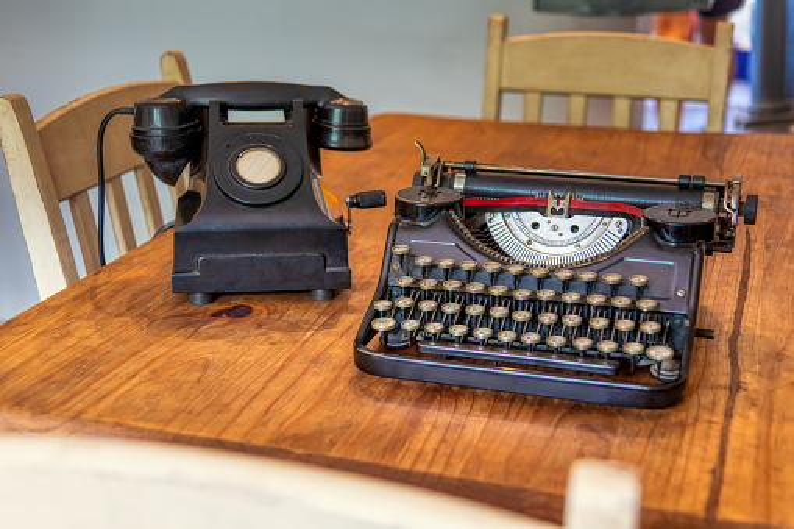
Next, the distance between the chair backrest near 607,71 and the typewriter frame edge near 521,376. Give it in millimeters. approx 1072 millimeters
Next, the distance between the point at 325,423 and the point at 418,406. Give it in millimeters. approx 78 millimeters
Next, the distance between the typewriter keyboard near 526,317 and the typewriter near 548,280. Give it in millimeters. approx 54 millimeters
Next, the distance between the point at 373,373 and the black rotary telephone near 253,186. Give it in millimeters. approx 256 millimeters
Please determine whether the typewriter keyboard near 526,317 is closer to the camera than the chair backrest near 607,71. yes
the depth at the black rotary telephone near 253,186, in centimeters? Close to 128.1 centimeters.
